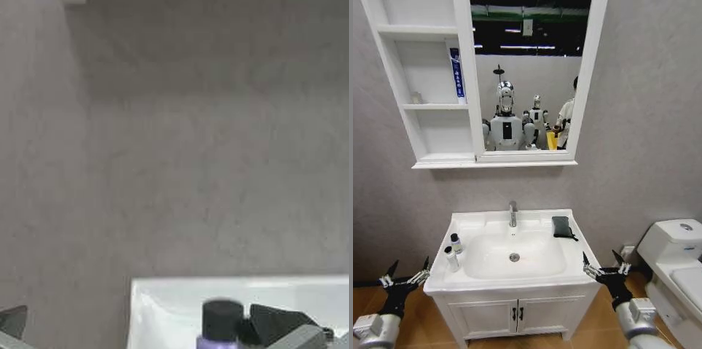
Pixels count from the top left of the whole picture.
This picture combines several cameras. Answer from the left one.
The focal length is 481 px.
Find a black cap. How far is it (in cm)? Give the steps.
Position in the image: (219, 326)
Endpoints: (221, 342), (223, 298)
Size in pixels = √((223 - 221)² + (342 - 298)²) = 44 px
Actual size ≈ 3.7 cm
Depth = focal length · actual size / size in pixels = 481 · 3.7 / 44 = 40.4 cm
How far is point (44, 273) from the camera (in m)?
0.68
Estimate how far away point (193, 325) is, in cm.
61.0
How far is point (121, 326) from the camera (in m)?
0.68
